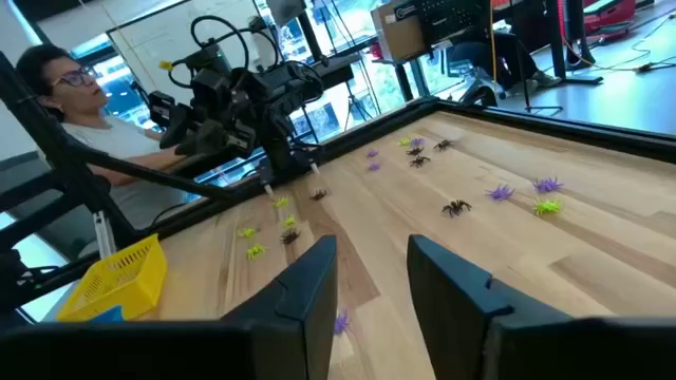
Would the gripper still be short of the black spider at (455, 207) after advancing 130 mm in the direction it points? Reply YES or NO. YES
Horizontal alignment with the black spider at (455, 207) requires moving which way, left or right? Right
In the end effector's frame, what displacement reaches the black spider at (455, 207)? 126 mm to the right / 112 mm down / 290 mm forward
